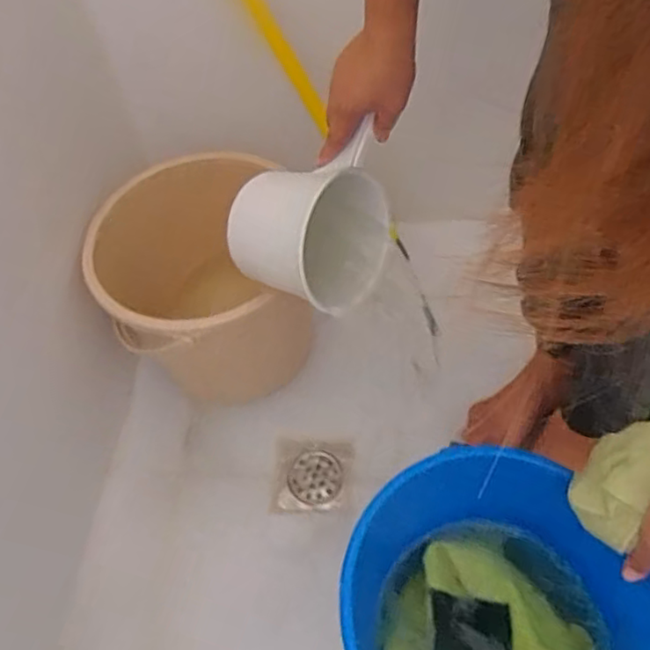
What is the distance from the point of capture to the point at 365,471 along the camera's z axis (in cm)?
87.0

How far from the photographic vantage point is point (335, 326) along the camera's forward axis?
95.6cm

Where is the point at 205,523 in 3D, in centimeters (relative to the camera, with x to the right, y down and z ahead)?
(-15.9, 26.3, 85.1)

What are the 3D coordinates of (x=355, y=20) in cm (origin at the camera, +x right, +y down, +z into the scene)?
(3.6, -36.1, 73.1)

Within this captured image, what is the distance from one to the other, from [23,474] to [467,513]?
52.6 centimetres

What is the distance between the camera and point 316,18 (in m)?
0.727

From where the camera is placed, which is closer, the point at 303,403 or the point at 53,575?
the point at 53,575

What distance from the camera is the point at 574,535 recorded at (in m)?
0.679

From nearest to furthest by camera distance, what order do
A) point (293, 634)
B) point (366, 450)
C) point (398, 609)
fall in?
point (398, 609) → point (293, 634) → point (366, 450)

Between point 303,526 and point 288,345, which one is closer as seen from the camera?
point 303,526

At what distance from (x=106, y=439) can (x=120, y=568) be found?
173 mm

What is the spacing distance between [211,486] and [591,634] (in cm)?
48.9

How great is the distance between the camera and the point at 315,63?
759 millimetres

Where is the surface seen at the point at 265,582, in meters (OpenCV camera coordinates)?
(-0.075, 0.319, 0.802)

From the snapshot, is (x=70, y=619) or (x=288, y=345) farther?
(x=288, y=345)

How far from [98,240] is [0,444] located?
0.270 m

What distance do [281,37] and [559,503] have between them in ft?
2.025

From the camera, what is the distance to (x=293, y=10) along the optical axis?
718 mm

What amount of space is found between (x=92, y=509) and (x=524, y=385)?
1.955 ft

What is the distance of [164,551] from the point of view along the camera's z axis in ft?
2.732

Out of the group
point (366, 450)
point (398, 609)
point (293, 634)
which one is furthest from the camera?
point (366, 450)

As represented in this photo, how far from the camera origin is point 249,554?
0.821 meters

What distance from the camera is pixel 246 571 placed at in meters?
0.810
